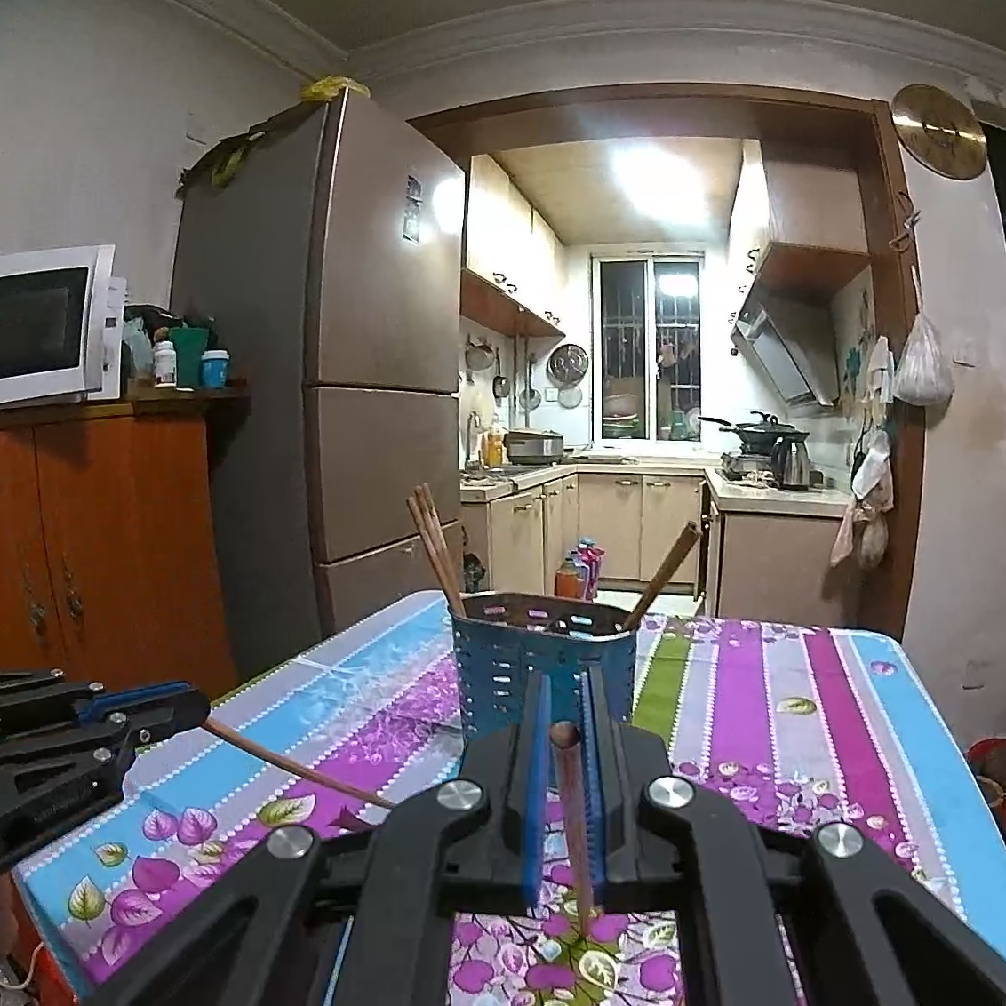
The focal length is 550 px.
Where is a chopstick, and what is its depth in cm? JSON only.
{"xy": [688, 537], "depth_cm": 37.1}
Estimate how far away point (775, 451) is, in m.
2.059
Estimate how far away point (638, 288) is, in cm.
346.4
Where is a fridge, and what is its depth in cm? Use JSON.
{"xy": [323, 260], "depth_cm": 86.8}
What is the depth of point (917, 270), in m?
1.158
